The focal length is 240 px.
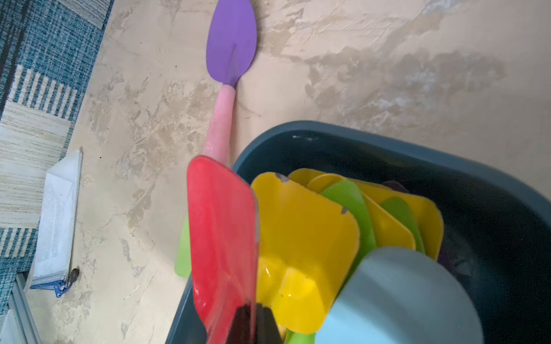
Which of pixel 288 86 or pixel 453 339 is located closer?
pixel 453 339

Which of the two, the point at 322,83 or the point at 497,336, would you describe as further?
the point at 322,83

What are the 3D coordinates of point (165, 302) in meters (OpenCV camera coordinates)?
(-0.128, 0.141, 0.263)

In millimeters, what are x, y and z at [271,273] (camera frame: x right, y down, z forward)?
(-3, 62, 156)

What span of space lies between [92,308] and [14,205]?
0.365m

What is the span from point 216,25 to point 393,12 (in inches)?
7.42

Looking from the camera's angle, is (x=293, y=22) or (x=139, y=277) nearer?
(x=293, y=22)

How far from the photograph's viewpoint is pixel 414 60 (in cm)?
19.1

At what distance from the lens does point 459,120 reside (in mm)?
170

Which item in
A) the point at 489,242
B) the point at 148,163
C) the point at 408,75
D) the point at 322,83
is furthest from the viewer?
the point at 148,163

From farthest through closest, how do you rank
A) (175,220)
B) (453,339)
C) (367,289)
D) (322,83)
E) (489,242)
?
(175,220)
(322,83)
(489,242)
(367,289)
(453,339)

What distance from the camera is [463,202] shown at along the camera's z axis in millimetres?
132

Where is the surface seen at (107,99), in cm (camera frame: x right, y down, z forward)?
(-31.8, -12.7, 43.4)

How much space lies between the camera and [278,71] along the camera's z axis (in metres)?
0.249

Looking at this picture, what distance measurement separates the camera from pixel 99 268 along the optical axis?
1.128 ft

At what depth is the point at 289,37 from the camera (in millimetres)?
251

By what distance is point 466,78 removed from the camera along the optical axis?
174 millimetres

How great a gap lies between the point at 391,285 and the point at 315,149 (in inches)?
3.37

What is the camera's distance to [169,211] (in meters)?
0.287

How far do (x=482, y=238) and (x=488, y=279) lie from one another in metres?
0.021

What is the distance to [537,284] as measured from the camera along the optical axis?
0.112 meters

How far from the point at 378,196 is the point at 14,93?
2.242ft

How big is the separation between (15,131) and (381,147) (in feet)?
2.265
